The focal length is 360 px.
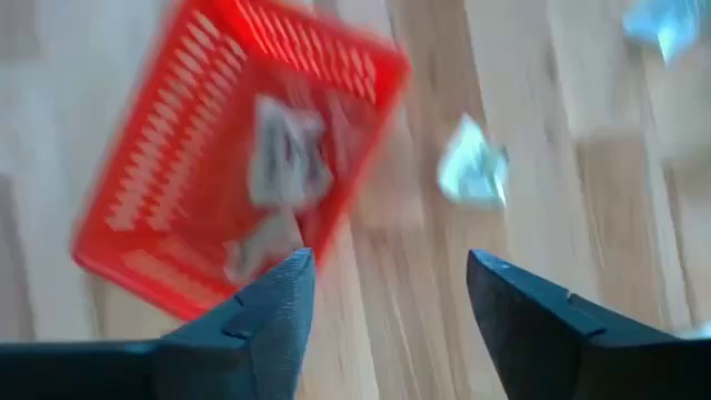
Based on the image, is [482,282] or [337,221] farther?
[337,221]

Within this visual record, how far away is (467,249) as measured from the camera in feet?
0.687

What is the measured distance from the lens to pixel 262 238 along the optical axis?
8.22 inches

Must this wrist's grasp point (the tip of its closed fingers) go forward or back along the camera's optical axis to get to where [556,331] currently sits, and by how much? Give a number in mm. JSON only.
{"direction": "back", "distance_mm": 43}

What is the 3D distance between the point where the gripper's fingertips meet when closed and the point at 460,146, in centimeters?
9.1

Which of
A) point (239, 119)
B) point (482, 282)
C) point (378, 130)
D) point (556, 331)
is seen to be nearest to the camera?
point (556, 331)

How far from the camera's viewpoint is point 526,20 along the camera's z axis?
205 millimetres

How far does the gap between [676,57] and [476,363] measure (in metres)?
0.203

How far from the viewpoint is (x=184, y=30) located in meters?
0.173

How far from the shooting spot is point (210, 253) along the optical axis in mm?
221

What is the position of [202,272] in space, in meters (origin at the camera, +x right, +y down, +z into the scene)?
(-0.090, 0.041, 0.207)

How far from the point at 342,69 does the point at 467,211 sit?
10.5 cm

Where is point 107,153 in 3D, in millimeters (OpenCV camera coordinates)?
(-166, -31, 234)

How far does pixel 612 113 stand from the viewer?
200mm

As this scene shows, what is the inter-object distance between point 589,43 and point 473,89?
6.8 centimetres

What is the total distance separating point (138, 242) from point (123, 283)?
0.034 metres

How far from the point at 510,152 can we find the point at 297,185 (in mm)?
122

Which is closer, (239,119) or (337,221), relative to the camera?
(337,221)

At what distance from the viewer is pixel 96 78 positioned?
0.771 ft

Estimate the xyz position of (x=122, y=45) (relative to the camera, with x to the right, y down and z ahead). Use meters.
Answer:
(-0.155, -0.102, 0.233)

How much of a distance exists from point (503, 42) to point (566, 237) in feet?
0.381

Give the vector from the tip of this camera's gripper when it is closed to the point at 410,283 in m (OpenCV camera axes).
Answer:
(0.019, 0.030, 0.104)

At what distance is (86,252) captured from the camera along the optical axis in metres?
0.175

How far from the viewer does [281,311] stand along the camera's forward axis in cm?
7.4

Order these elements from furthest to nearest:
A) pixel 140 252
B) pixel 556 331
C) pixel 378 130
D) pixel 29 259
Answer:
1. pixel 29 259
2. pixel 140 252
3. pixel 378 130
4. pixel 556 331

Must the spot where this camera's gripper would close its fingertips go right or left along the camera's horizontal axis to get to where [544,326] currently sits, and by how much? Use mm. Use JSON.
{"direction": "right", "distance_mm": 25}

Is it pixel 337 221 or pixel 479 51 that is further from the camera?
pixel 479 51
